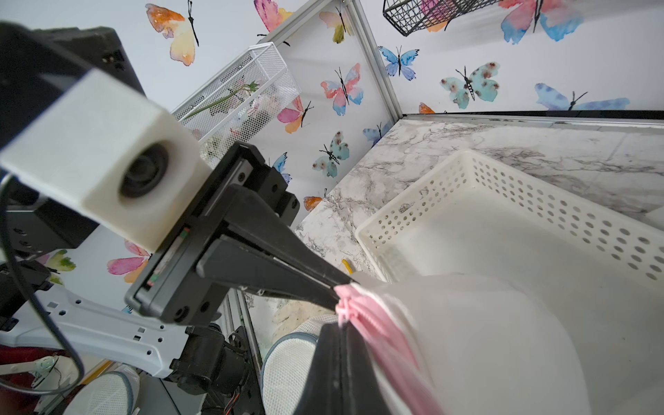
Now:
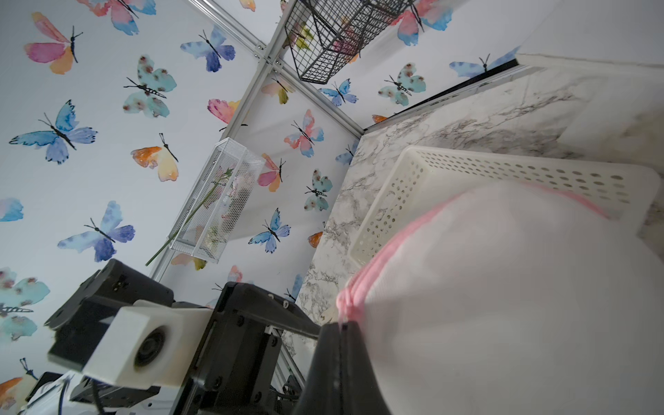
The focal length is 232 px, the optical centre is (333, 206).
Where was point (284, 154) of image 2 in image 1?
[315, 98]
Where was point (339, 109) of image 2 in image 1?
[389, 80]
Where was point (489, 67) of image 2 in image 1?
[576, 107]
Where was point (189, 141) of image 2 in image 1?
[219, 28]
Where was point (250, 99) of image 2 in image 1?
[305, 16]
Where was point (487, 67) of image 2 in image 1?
[573, 106]
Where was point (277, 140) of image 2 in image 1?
[313, 80]
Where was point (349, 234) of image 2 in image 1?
[353, 212]
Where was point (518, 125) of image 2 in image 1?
[596, 180]
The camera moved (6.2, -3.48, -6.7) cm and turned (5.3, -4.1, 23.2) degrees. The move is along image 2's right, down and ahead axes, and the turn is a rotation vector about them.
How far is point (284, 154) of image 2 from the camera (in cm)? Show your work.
Same point in image 1: (315, 98)
Lens distortion: small, but non-square pixels can throw off triangulation
Depth by eye ~ 78.7 cm
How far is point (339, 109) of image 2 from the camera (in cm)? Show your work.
Same point in image 1: (389, 80)
Lens distortion: small, but non-square pixels can throw off triangulation
Depth by eye ~ 84.0 cm
